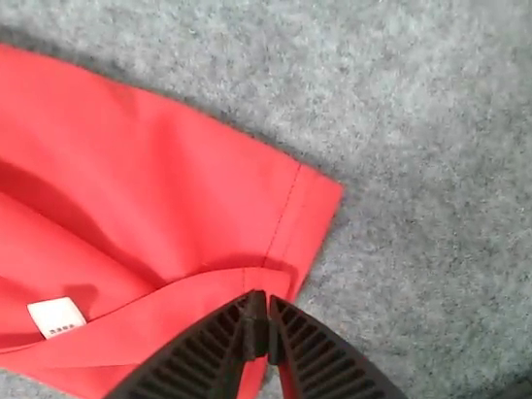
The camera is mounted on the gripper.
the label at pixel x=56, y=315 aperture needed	0.016 metres
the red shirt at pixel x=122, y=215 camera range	0.155 metres
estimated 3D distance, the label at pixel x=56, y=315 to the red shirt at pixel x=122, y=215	0.045 metres
